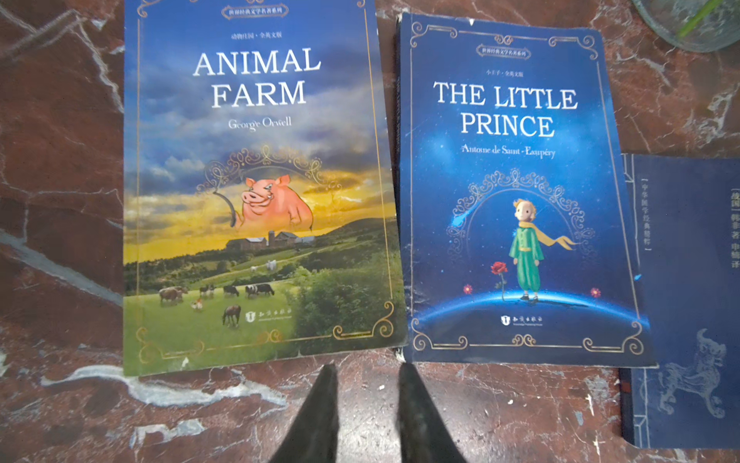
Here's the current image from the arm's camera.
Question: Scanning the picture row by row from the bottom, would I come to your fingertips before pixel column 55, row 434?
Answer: No.

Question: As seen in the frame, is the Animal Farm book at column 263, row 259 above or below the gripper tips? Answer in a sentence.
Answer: In the frame, the Animal Farm book at column 263, row 259 is above the gripper tips.

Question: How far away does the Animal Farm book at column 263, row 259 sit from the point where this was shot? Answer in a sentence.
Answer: The distance from the camera to the Animal Farm book at column 263, row 259 is 14.4 cm.

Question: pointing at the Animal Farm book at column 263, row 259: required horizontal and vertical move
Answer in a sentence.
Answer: The end effector points straight at the Animal Farm book at column 263, row 259 after shifting 5.8 cm to the left and 0.9 cm up.

